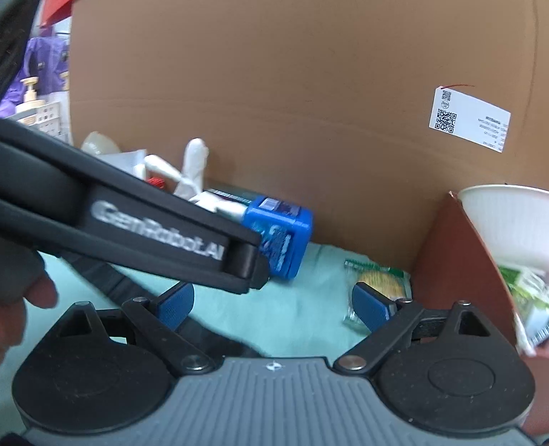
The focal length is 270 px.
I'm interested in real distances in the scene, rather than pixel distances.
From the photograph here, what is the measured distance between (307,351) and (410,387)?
0.134 m

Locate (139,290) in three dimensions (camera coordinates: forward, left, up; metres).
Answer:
(0.195, 0.112, -0.055)

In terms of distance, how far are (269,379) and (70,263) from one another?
9.60 inches

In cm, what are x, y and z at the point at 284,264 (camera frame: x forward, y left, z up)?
(23.0, -0.8, -3.6)

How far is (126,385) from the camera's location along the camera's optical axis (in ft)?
0.147

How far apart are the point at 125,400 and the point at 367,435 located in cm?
4.9

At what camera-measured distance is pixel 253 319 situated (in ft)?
0.618

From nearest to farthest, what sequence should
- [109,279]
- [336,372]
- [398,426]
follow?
[398,426] → [336,372] → [109,279]

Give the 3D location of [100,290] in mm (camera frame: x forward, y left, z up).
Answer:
(184, 146, -56)

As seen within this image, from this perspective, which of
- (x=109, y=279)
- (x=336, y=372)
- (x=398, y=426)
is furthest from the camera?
(x=109, y=279)

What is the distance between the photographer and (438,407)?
1.49 inches

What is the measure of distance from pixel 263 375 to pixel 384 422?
1.17 inches

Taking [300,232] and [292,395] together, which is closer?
[292,395]

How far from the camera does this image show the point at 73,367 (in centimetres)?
4.5

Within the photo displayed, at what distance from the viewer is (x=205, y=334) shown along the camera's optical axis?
172mm

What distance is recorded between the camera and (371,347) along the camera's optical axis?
0.208 ft

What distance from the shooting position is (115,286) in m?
0.192

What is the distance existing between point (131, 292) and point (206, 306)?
0.066m

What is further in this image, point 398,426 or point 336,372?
point 336,372

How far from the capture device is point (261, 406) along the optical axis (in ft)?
0.148

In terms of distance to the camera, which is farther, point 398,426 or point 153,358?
point 153,358

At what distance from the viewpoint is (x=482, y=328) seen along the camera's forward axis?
0.216 feet

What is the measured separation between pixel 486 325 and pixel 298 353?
0.128 meters
